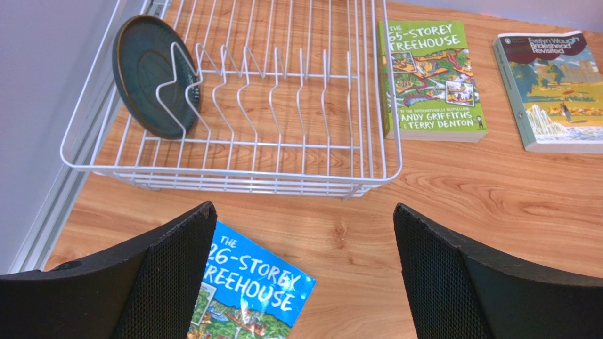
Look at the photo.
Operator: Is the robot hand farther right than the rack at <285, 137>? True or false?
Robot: True.
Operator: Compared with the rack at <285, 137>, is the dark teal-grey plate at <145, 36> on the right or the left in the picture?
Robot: Left.
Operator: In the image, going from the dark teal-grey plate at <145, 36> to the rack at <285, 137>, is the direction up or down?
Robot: Down.
